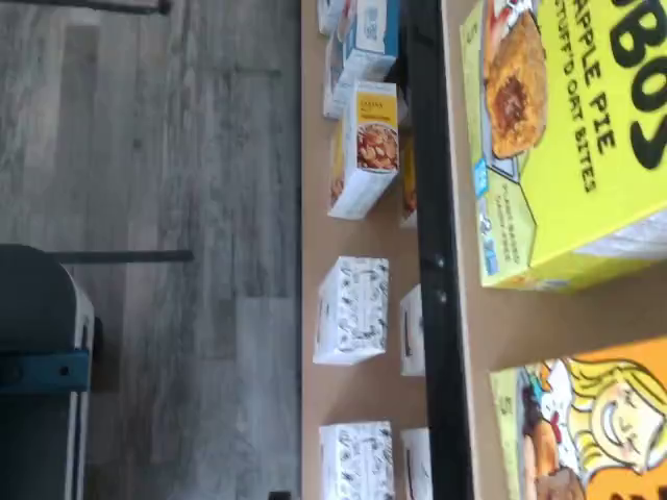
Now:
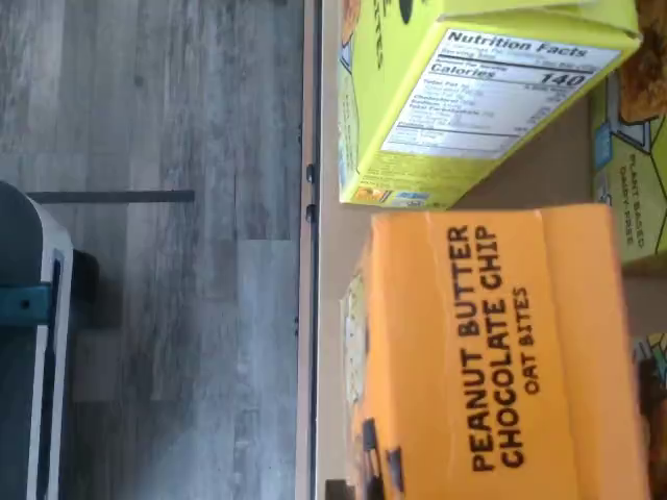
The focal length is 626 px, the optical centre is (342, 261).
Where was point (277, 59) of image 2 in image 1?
[272, 126]
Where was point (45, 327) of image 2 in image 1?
[75, 393]
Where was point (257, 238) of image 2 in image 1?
[256, 296]
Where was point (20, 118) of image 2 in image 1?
[16, 178]
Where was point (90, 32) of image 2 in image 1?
[87, 96]
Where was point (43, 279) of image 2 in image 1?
[76, 345]
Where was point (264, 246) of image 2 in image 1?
[262, 304]
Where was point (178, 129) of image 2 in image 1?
[177, 191]
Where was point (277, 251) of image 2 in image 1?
[275, 309]
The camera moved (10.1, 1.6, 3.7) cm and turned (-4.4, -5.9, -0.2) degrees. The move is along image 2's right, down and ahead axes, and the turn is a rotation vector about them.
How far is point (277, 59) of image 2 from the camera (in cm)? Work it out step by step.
In image 1: (272, 126)
Lens distortion: small
With the camera's turn undone = (272, 126) rotated by (4.4, 5.9, 0.2) degrees = (337, 76)
Disparity in x = 337 - 277 = 60 px
Pixels from centre = 337 - 342 = -5 px
Depth = (focal length * move right - pixels from centre * move ahead) / disparity = (626 * 10.1 - (-5) * 3.7) / 60 = (6322.6 - (-18.5)) / 60 = 6341.1 / 60 = 105.7 cm
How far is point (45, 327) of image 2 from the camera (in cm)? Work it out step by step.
In image 1: (75, 393)
Lens distortion: small
With the camera's turn undone = (75, 393) rotated by (4.4, 5.9, 0.2) degrees = (151, 339)
Disparity in x = 151 - 45 = 106 px
Pixels from centre = 151 - 342 = -191 px
Depth = (focal length * move right - pixels from centre * move ahead) / disparity = (626 * 10.1 - (-191) * 3.7) / 106 = (6322.6 - (-706.7)) / 106 = 7029.3 / 106 = 66.3 cm
